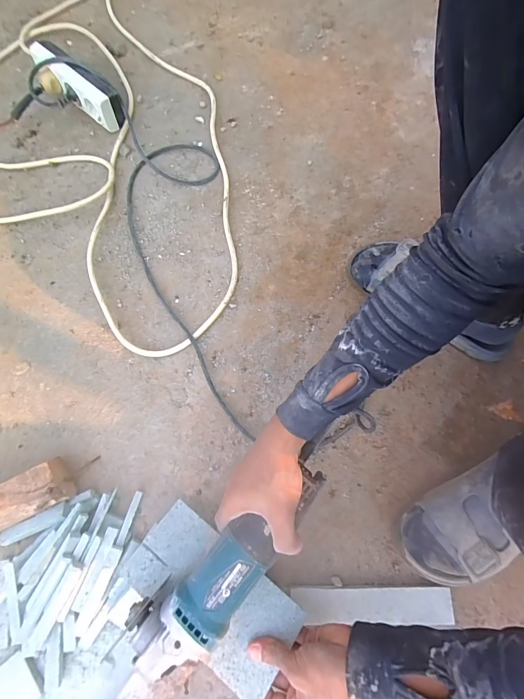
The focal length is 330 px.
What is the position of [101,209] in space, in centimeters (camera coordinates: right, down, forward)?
(-28.2, -24.6, 58.7)

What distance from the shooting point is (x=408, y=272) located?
28.6 cm

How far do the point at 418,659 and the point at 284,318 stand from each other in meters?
0.412

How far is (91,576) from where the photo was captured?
41.9 centimetres

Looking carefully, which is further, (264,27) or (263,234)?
(264,27)

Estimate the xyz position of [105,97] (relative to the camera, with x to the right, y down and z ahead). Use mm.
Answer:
(-268, -433, 572)

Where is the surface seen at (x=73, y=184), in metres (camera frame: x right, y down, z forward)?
(-0.340, -0.298, 0.604)

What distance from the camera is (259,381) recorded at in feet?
1.658

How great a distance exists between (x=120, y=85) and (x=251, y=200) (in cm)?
37.8

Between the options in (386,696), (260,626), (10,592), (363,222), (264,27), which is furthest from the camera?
(264,27)

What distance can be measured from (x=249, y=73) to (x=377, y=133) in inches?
11.19

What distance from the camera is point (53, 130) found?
638 mm

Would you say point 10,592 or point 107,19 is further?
point 107,19

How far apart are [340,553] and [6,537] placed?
448 millimetres

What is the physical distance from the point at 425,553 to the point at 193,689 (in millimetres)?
333

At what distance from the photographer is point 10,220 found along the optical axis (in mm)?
583

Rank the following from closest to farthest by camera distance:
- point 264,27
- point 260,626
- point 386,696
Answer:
point 386,696 → point 260,626 → point 264,27

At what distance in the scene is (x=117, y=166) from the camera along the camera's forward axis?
24.02 inches

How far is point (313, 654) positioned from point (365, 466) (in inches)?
8.64

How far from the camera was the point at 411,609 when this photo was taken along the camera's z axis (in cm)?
41.8

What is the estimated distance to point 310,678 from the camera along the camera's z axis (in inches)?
12.28

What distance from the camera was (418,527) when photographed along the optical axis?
42.1cm

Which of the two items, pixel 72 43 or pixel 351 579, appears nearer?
pixel 351 579
